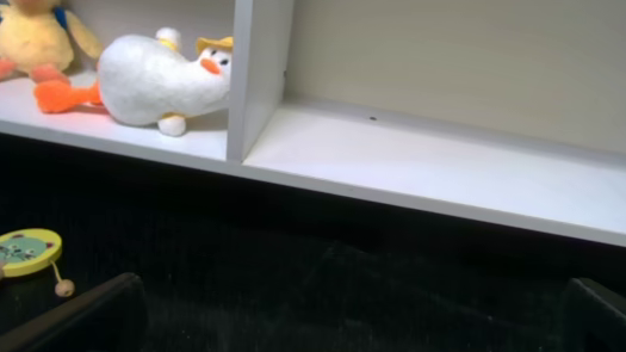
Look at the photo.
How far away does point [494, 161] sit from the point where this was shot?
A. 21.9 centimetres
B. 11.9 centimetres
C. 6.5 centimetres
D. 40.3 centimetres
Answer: D. 40.3 centimetres
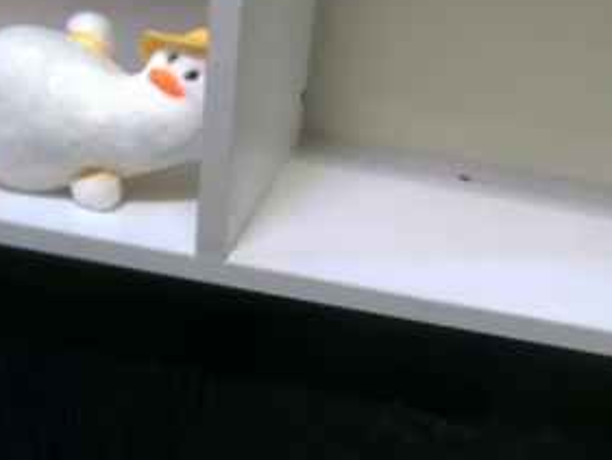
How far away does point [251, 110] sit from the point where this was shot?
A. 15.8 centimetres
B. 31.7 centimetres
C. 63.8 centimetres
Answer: B. 31.7 centimetres
